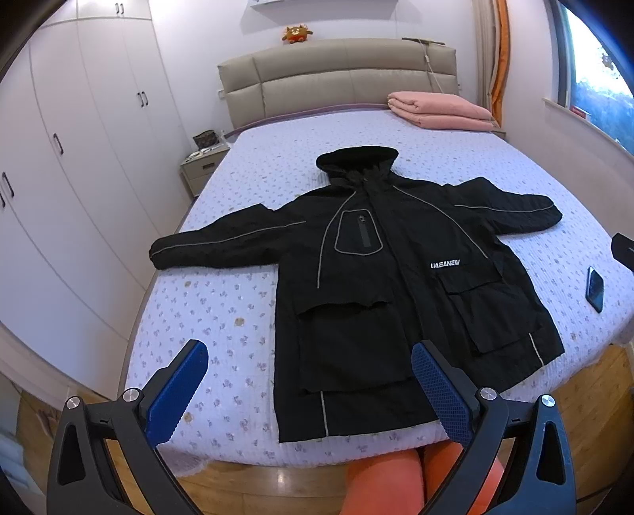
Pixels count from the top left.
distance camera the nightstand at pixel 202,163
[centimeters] 165.9 cm
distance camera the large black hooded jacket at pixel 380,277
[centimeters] 44.9 cm
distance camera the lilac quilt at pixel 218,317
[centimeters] 46.8 cm
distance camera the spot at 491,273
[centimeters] 40.4 cm
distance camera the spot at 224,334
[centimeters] 43.8 cm
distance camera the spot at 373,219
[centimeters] 57.5 cm
